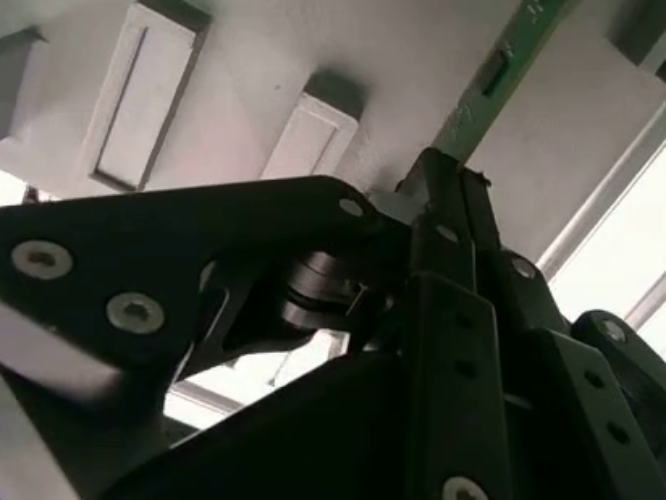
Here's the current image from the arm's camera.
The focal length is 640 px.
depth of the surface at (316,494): 6.9 centimetres
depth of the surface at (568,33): 16.3 centimetres
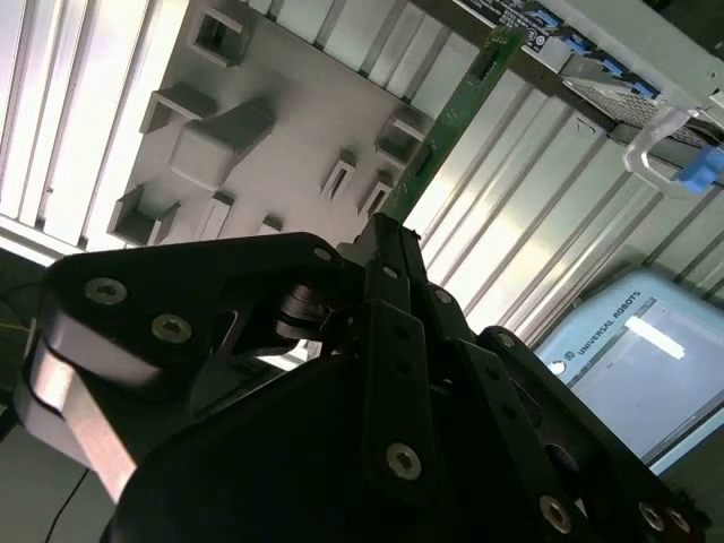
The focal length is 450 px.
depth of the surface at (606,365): 44.4 centimetres
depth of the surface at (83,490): 135.5 centimetres
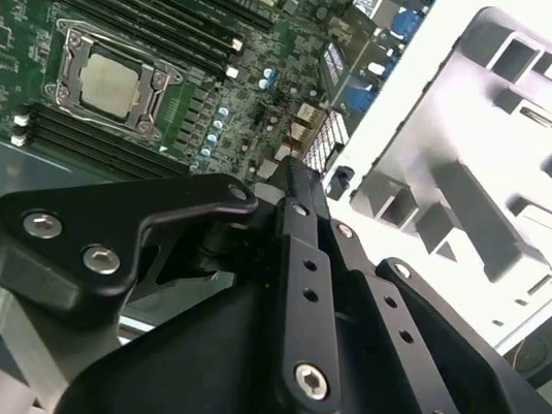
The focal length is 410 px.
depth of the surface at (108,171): 37.5 centimetres
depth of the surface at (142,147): 36.3 centimetres
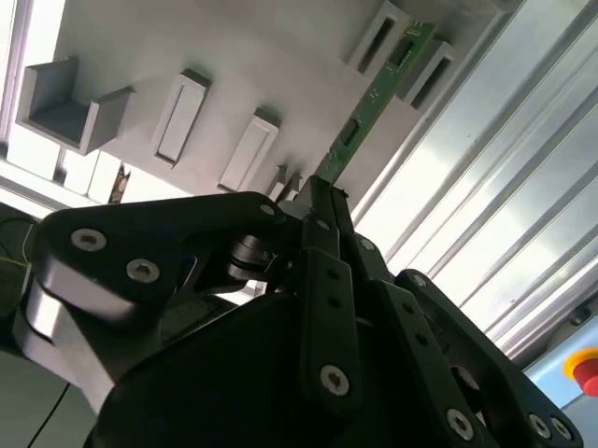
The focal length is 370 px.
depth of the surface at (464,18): 20.0 centimetres
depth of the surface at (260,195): 12.5 centimetres
